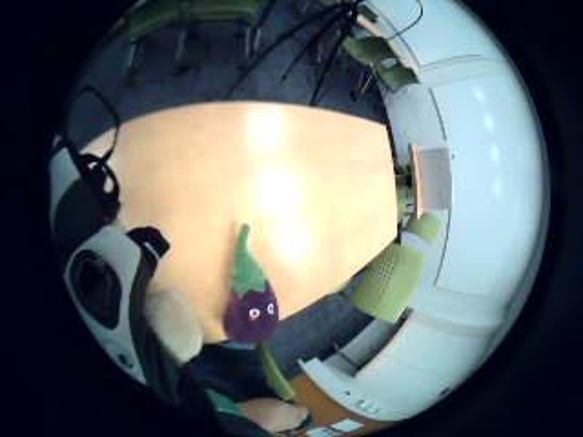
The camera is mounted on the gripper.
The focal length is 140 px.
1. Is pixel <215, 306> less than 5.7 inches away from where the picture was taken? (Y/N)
N
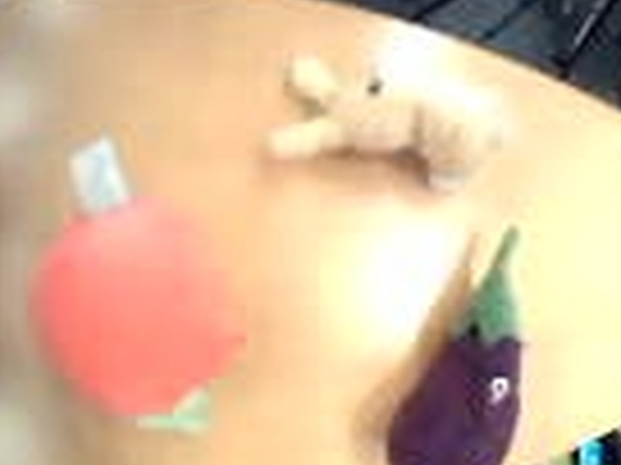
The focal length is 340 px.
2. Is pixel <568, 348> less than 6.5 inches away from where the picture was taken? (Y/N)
N
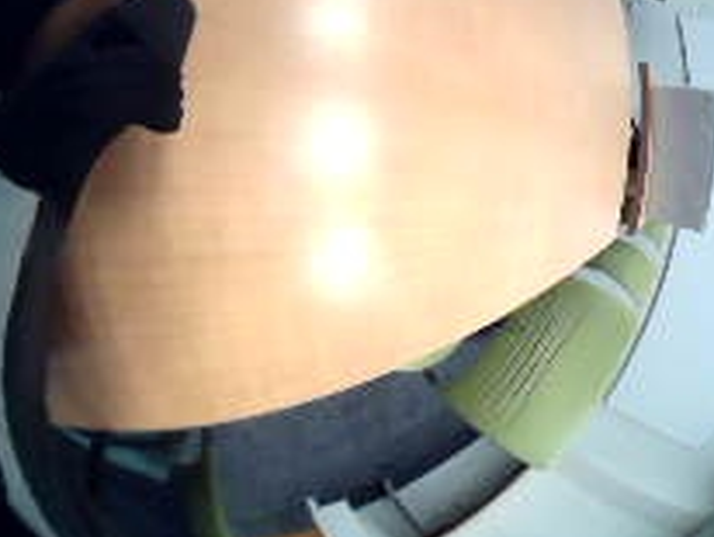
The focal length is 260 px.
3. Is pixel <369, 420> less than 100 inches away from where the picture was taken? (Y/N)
Y
